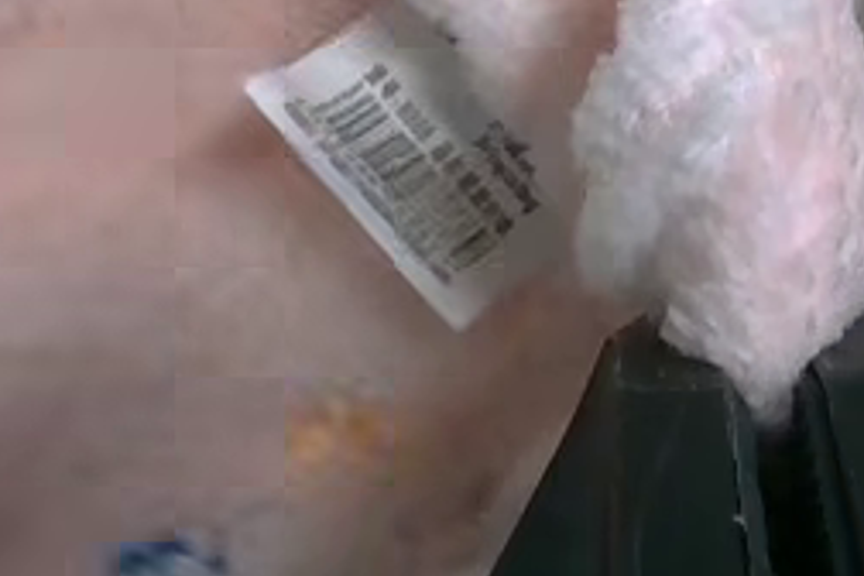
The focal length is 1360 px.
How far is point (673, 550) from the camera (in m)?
0.067
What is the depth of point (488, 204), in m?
0.110
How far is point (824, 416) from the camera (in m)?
0.076
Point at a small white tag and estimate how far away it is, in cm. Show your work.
Location: (399, 162)
Edges: (325, 43), (526, 278)
Size in pixels = sqrt((526 - 325)**2 + (278 - 43)**2) = 309 px
Actual size ~ 2.6 cm
Distance = focal length * actual size / size in pixels = 1360 * 2.6 / 309 = 11.4 cm
